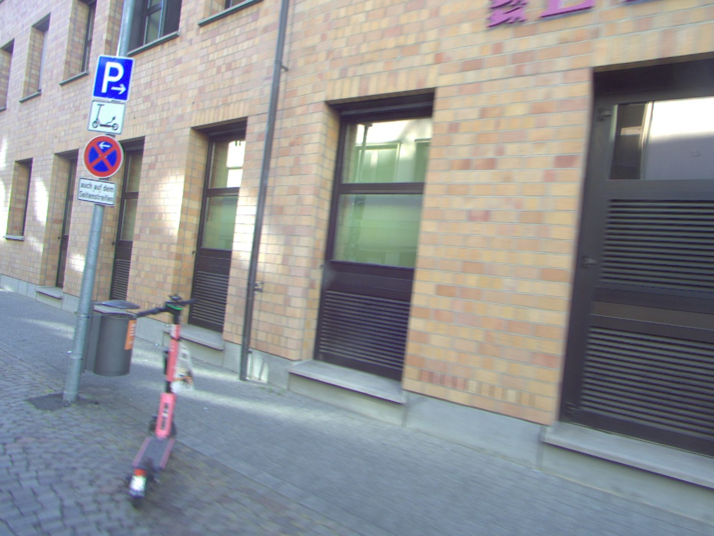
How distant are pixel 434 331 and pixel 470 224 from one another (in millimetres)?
1110

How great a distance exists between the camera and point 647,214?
3.90 metres

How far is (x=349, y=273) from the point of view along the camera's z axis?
558cm

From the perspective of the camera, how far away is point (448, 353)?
4418 millimetres

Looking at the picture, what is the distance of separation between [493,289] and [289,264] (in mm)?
2636

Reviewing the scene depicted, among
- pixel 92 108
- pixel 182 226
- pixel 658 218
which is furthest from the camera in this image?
pixel 182 226

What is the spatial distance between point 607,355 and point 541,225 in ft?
4.25

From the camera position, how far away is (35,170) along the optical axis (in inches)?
466

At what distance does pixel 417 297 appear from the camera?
4.65m

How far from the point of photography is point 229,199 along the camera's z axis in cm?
751

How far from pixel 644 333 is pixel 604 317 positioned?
1.10 feet

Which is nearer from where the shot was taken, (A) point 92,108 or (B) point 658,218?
(B) point 658,218

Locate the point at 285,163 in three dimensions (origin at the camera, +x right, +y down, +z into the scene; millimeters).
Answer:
(-935, -1327, 5878)

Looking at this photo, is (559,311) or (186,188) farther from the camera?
(186,188)

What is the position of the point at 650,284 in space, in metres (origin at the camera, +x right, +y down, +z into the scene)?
(2.62, 0.14, 3.85)

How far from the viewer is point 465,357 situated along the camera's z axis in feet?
14.1

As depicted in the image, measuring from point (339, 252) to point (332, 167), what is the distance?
1.07 m

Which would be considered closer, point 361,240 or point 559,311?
point 559,311

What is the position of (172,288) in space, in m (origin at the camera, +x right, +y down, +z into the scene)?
(-3.03, 0.33, 7.34)

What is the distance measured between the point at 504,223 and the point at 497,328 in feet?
3.23

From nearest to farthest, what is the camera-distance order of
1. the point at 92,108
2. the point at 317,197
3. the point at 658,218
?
the point at 658,218 < the point at 92,108 < the point at 317,197

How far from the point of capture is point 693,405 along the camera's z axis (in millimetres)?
3616

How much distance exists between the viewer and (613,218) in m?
4.07
